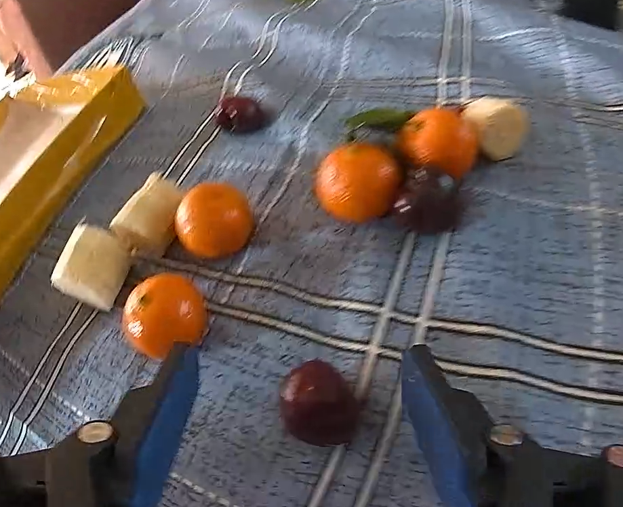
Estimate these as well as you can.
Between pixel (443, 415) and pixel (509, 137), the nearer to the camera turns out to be pixel (443, 415).
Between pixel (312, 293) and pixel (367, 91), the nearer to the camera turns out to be pixel (312, 293).
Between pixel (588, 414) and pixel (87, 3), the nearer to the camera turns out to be pixel (588, 414).
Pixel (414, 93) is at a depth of 23 centimetres.
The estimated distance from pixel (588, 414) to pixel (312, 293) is 12 centimetres.
